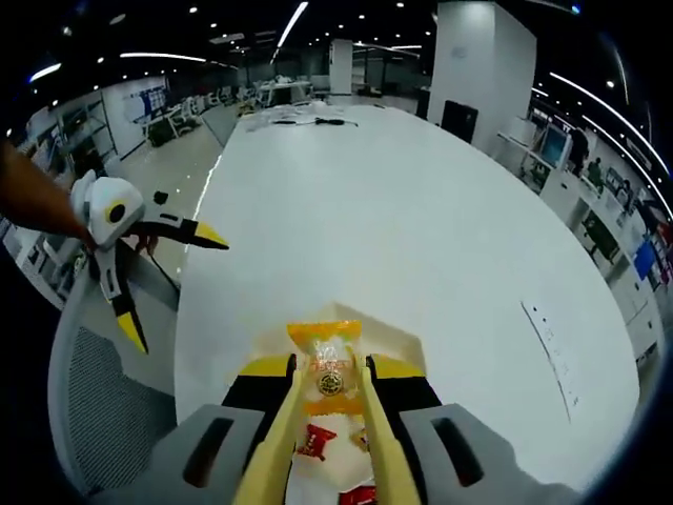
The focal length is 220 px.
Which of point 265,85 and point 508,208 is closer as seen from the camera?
point 508,208

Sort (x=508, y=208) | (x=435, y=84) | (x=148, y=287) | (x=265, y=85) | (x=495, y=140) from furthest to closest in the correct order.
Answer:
(x=265, y=85), (x=435, y=84), (x=495, y=140), (x=508, y=208), (x=148, y=287)

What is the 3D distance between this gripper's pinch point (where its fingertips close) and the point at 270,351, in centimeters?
15.2

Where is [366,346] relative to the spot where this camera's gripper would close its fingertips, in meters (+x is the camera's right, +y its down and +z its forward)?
(0.030, 0.054, 0.129)

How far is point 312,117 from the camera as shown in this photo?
0.990 meters

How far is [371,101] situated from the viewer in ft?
13.759

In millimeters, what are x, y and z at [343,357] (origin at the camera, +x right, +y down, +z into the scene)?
(6, 56, 118)

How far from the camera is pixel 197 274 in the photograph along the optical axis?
334mm

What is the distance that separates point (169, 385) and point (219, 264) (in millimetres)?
221

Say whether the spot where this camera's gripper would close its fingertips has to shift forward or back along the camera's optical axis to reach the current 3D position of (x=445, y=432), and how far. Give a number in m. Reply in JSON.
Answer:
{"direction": "back", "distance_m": 0.083}

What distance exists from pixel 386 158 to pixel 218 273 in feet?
1.935

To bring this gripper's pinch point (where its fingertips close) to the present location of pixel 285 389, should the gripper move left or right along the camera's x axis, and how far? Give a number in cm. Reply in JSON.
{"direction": "left", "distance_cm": 2.9}

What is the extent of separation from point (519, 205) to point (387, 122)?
32.14 inches

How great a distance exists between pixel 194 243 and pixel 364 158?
1.857 ft

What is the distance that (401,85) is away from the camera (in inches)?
159.67

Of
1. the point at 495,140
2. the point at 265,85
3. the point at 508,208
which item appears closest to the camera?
the point at 508,208

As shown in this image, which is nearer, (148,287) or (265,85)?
(148,287)

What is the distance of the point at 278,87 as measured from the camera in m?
3.931

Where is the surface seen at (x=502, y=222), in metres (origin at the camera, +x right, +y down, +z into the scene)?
(0.444, -0.093, 0.454)

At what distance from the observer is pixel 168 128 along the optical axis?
356.6 centimetres

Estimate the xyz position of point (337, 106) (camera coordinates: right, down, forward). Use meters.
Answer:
(0.030, -1.025, 1.256)

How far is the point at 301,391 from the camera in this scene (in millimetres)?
74

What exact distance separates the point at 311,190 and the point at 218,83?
644.7 centimetres

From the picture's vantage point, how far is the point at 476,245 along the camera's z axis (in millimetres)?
391

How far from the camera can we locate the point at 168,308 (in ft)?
0.961

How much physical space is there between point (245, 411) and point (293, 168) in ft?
1.996
